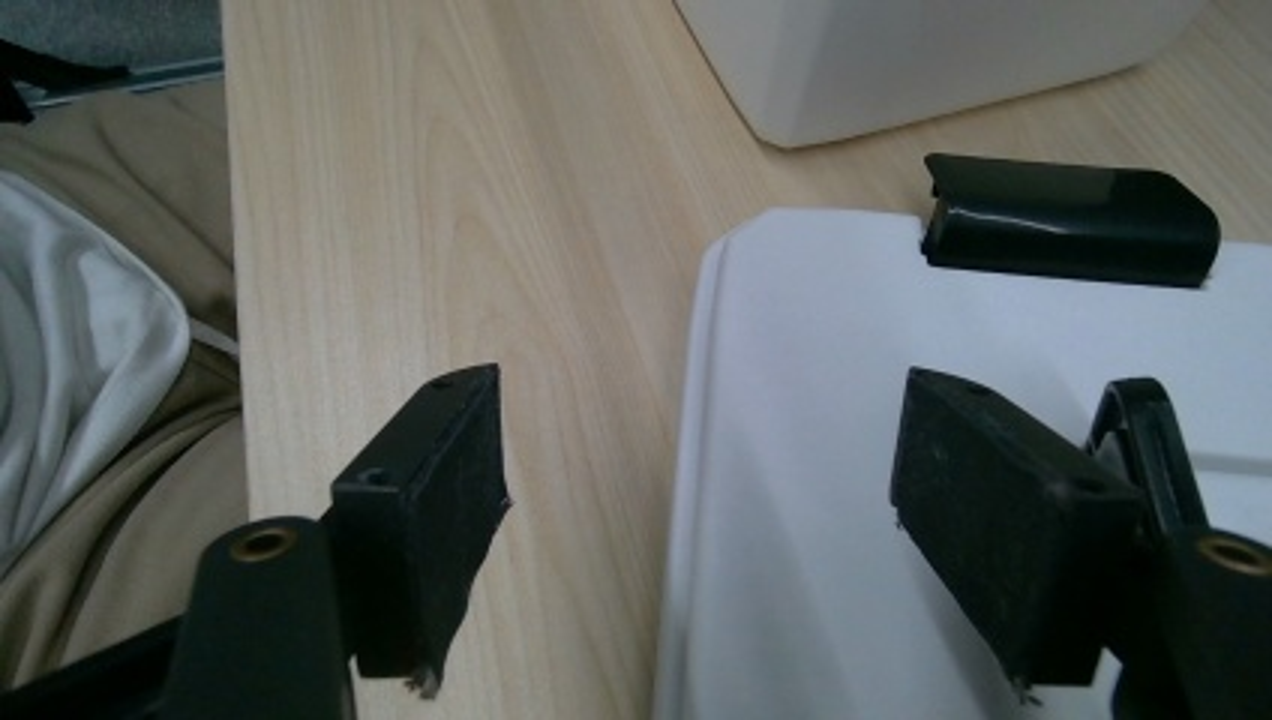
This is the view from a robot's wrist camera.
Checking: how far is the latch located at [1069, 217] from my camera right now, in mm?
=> It's about 160 mm away.
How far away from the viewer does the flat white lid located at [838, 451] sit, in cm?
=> 14 cm or so.
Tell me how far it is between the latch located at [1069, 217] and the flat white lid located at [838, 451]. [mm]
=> roughly 85 mm
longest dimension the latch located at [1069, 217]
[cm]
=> 7 cm or so.
